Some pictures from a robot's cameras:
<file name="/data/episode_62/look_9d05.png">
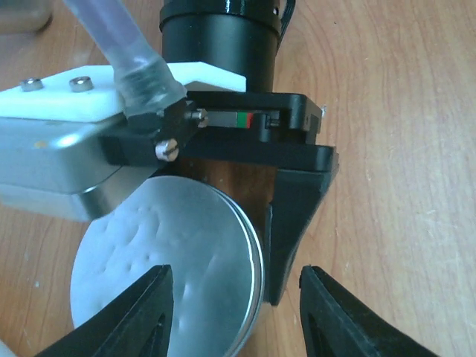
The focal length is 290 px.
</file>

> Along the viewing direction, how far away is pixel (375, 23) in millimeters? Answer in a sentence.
Pixel (375, 23) sits about 198 mm away.
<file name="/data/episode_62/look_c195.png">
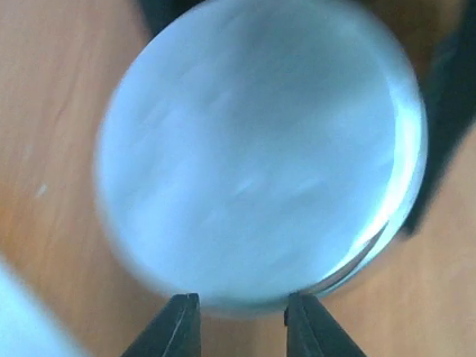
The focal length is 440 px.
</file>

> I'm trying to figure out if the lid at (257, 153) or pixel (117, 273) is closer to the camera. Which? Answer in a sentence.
The closer one is the lid at (257, 153).
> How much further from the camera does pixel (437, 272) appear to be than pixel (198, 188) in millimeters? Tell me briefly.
Estimated 36 mm.
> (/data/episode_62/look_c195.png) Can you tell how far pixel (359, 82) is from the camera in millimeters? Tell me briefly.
Maybe 99 mm.
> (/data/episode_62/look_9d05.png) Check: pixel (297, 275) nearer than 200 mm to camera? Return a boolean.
True
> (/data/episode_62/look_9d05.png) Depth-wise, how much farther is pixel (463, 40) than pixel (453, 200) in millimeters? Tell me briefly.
Roughly 24 mm.
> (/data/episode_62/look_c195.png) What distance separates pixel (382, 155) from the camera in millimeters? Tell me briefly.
Roughly 93 mm.
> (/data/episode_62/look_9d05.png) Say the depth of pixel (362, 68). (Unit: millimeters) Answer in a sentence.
It's roughly 191 mm from the lens.
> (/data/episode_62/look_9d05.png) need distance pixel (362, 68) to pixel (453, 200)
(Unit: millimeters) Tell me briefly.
98 mm or so.
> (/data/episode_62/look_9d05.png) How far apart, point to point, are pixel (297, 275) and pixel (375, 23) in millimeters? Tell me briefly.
176 mm
